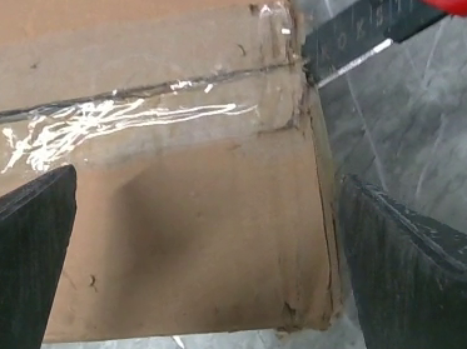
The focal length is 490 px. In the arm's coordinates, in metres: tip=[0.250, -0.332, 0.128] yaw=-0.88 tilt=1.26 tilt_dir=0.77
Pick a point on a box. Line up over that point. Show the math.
Box: at (129, 54)
Going straight down, the gripper lands at: (214, 188)
Error right in the image ~ -0.033 m
Error up in the image ~ 0.051 m
Image right, in the arm's axes = (cos(yaw), sin(yaw)) = (cos(-0.88), sin(-0.88)) = (0.637, -0.771)
Image up, in the arm's axes = (-sin(yaw), cos(yaw)) = (0.771, 0.637)
Move = error right * image right + error up * image up = -0.033 * (0.637, -0.771) + 0.051 * (0.771, 0.637) = (0.018, 0.058) m
Target = tip + move = (0.250, -0.332) + (0.018, 0.058) = (0.268, -0.274) m
Length of the move = sqrt(0.018**2 + 0.058**2) = 0.061 m
Lined up before moving (within 0.02 m)? 0.061 >= 0.02, so no
